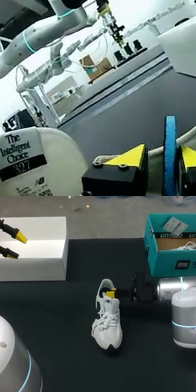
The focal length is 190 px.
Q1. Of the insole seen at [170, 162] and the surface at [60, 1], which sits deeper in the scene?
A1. the surface at [60, 1]

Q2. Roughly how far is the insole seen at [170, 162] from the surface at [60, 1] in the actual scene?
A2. 60.9 centimeters

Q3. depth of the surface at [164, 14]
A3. 350.7 centimeters

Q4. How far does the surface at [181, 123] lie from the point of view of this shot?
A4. 31.9 centimeters

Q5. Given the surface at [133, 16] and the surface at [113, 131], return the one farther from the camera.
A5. the surface at [133, 16]

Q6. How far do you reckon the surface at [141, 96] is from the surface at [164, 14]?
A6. 355.1 centimeters

